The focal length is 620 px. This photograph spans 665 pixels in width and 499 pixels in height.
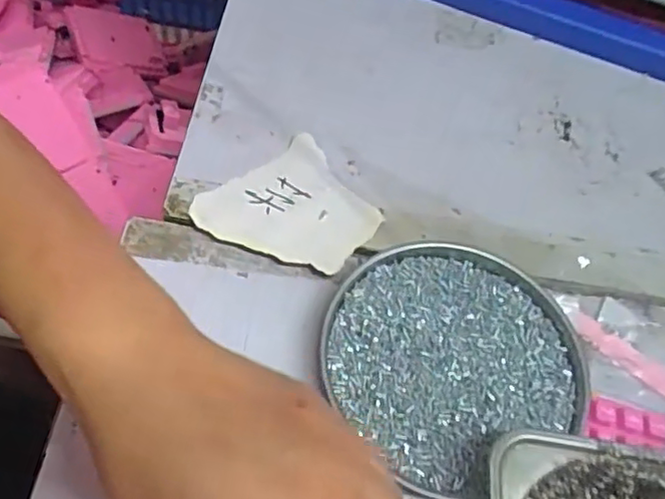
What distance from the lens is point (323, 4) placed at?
516mm

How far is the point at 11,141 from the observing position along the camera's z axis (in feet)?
0.899

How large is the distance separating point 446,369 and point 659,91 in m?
0.291

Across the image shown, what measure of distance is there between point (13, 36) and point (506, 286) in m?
0.962

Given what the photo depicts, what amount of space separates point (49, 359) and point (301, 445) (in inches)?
3.61

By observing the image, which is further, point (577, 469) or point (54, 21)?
point (54, 21)

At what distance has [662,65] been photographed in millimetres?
477

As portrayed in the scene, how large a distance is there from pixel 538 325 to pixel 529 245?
5.7cm

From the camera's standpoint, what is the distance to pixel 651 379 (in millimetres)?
359

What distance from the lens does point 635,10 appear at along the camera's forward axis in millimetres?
470

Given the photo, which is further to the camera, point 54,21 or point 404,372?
point 54,21

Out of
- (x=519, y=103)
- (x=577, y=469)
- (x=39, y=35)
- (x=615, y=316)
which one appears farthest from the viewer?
(x=39, y=35)

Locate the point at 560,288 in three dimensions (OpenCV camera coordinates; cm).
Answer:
(13.5, 2.3, 37.7)

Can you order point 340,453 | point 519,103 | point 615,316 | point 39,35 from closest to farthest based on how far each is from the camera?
point 340,453 < point 615,316 < point 519,103 < point 39,35

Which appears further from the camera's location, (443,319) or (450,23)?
(450,23)

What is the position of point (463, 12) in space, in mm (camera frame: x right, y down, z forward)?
(104, -190, 499)

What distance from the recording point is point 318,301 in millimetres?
360

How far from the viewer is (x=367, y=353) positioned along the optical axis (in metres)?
0.336

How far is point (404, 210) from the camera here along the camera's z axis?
0.391 metres

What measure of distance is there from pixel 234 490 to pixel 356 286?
16.7 centimetres

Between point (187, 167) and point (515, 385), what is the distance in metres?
0.229

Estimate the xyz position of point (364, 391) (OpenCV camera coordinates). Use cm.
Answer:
(1.6, 7.4, 32.8)

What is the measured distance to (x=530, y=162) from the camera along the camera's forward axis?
1.387 ft
